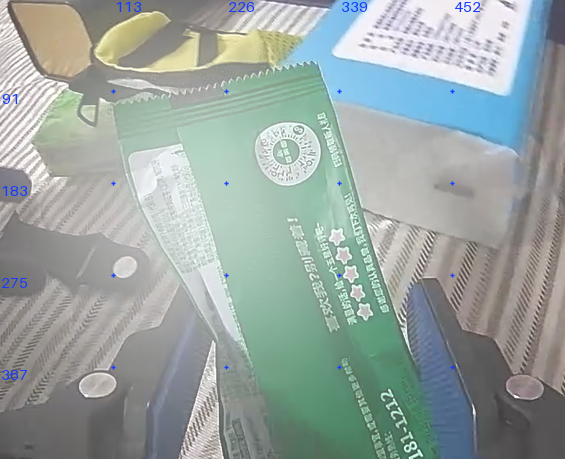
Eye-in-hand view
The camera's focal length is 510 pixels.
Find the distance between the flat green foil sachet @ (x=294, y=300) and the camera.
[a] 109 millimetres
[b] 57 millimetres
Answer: a
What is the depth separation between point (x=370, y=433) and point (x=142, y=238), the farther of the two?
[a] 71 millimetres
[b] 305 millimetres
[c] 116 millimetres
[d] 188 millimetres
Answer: c
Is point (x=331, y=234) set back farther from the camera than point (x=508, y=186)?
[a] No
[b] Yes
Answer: a
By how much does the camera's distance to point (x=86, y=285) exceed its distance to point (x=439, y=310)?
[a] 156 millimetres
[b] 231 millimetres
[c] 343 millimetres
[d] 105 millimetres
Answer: d
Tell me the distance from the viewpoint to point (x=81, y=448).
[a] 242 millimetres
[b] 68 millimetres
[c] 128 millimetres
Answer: b
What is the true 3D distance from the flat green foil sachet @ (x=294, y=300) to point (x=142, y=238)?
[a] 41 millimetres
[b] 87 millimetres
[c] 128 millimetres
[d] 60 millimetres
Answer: c
